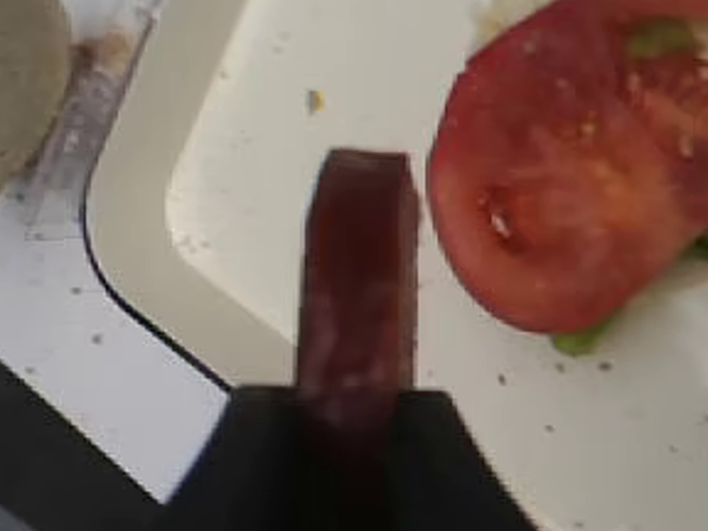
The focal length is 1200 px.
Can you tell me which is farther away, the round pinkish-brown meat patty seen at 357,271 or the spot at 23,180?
The spot at 23,180 is the farther one.

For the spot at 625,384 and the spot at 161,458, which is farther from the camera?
I'd go with the spot at 161,458.

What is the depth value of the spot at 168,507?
The camera is 95mm from the spot at 168,507.

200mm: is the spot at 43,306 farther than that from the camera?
yes

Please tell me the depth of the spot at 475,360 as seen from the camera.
That's 303mm.

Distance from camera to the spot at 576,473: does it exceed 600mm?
no

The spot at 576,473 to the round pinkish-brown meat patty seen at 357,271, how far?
Straight line: 196mm.

